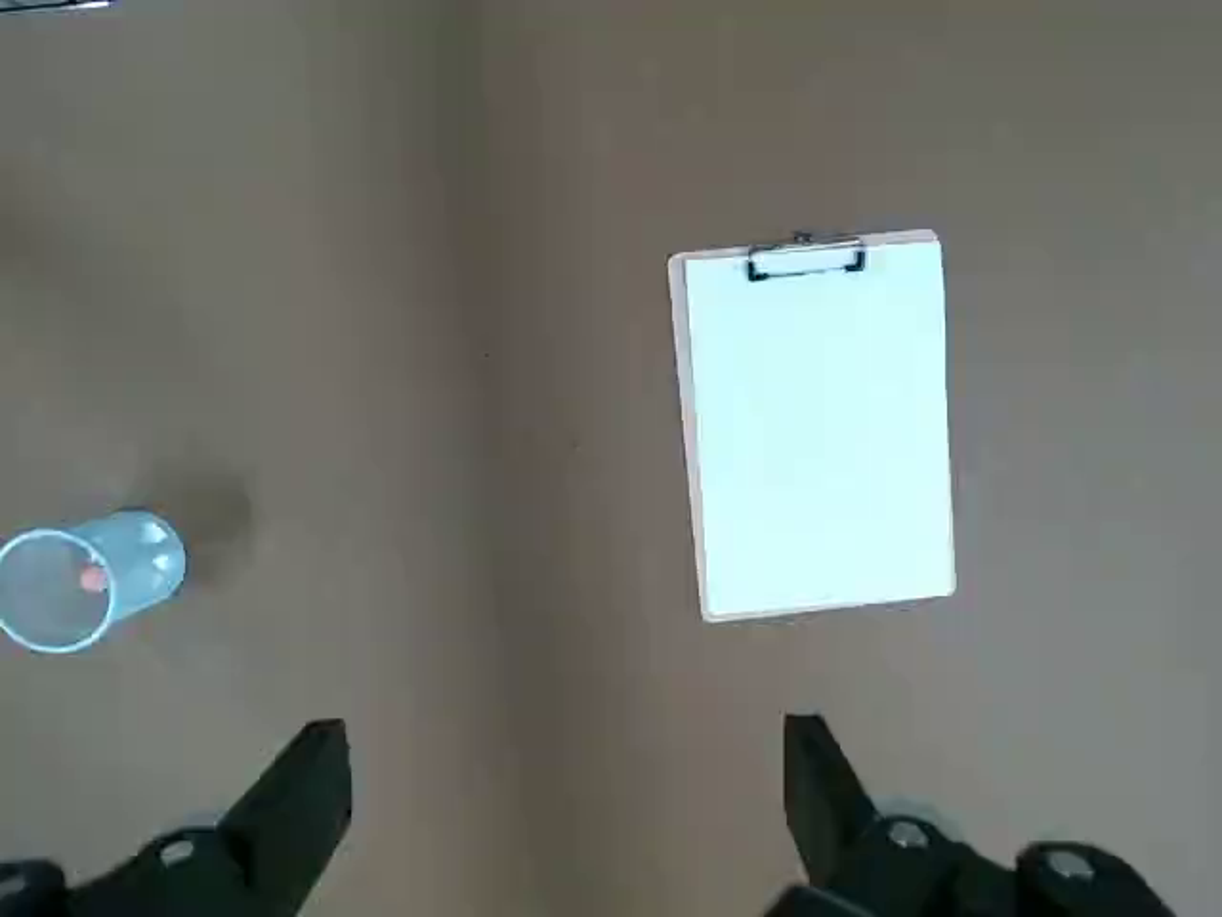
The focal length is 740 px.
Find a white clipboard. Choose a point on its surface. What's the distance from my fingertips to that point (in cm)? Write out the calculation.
Where the fingertips would meet: at (573, 721), depth ≈ 15.6 cm
White clipboard: at (821, 430), depth ≈ 60.9 cm
Forward = object depth − fingertip depth = 60.9 − 15.6 = 45.3 cm
Right of the fingertips ≈ 18.0 cm
Down from the fingertips ≈ -8.0 cm
Straight-line distance = √(forward² + right² + down²) = √(45.3² + 18.0² + (-8.0)²) = 49.4 cm
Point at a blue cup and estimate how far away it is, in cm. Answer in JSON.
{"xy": [146, 558], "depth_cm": 56.5}
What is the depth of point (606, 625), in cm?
62.8
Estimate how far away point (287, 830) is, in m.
0.11
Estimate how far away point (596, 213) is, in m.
0.59
